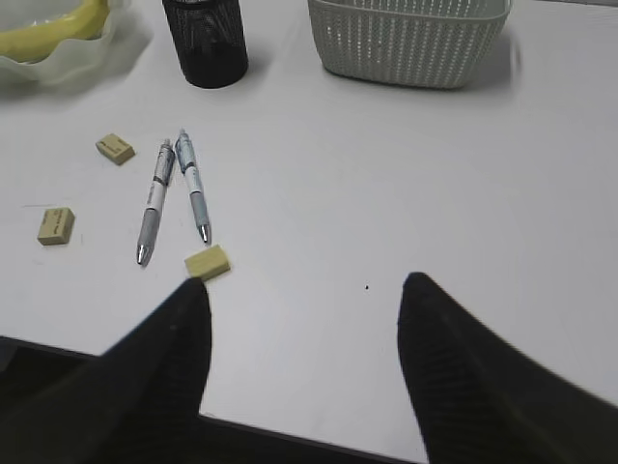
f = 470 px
Suppose a camera move to centre the eraser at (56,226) is too large. Which side of centre will the eraser end up on, right or left?
right
Which way, right or left, should the eraser be pushed, as seen from the camera, to bring it to the middle of the picture?
right
To retreat from the basket at (402,43), should a gripper at the image's centre head right or left in the picture?
left
